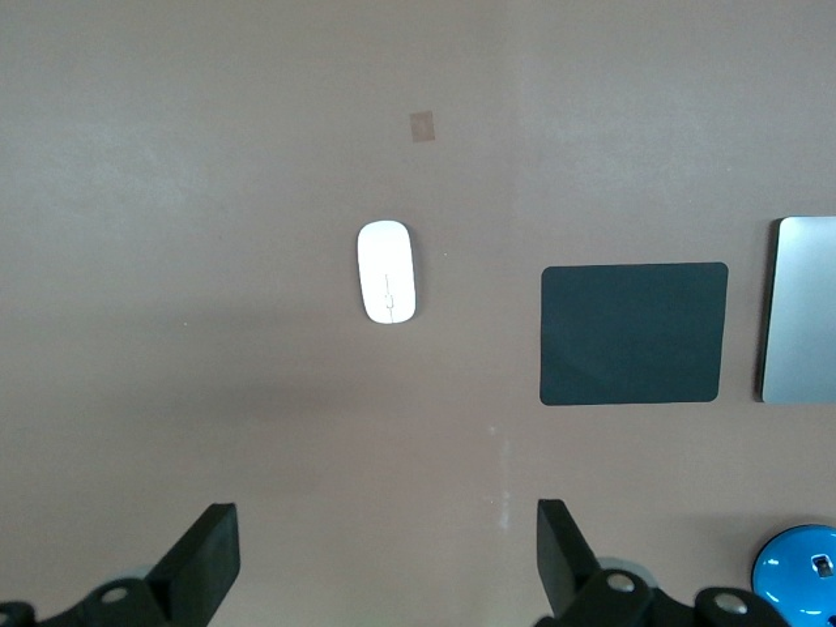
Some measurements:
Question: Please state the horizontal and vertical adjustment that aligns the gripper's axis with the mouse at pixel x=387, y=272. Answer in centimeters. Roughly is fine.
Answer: Left 3 cm; up 8 cm.

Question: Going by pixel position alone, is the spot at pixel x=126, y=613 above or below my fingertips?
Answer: Below.

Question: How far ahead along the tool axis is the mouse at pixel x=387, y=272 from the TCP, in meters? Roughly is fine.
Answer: 0.39 m.

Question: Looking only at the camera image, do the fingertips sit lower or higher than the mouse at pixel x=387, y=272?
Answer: Lower.

